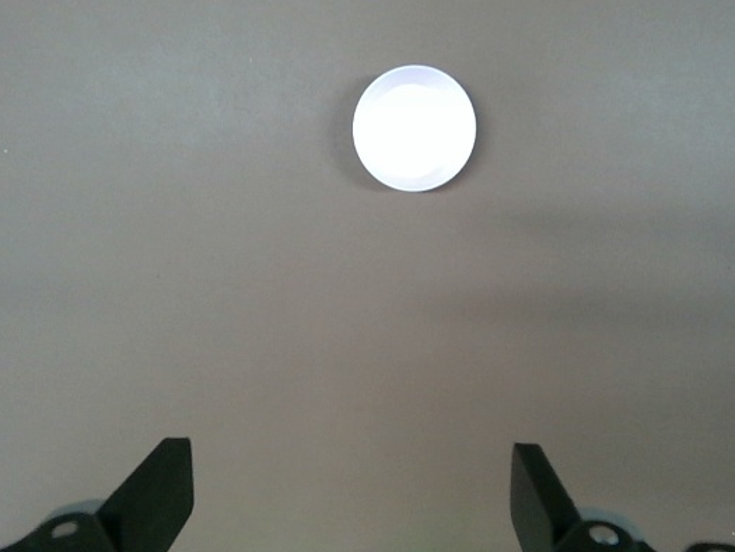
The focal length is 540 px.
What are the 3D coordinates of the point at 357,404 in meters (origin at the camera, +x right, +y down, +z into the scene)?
(-0.011, 0.150, 0.638)

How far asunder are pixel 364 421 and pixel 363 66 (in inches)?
15.61

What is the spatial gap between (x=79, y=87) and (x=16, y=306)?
260mm

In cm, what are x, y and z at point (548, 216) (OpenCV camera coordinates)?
(19.6, -6.4, 58.0)

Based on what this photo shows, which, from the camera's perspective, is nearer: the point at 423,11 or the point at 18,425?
the point at 423,11

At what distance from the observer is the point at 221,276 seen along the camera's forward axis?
0.613 metres

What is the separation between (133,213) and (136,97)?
0.405 feet

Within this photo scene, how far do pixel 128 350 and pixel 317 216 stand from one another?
0.273m

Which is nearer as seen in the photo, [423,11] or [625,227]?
[423,11]

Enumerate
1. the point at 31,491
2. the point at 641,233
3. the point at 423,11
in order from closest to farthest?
the point at 423,11 → the point at 641,233 → the point at 31,491

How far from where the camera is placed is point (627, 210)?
0.573 m

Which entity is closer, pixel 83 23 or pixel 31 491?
pixel 83 23

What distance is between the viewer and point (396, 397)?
2.079 ft

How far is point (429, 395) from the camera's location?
631mm

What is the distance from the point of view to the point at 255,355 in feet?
2.071

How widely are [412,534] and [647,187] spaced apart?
494 mm

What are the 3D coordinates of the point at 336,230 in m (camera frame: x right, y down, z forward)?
(-0.033, -0.050, 0.596)

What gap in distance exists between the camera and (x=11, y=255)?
0.620m

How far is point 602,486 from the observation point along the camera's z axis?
64.4 centimetres

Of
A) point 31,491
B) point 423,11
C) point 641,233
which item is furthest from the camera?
point 31,491

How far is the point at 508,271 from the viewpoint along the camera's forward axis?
1.953 ft

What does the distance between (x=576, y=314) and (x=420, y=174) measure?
0.773 ft

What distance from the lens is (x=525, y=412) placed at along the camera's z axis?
63.0cm
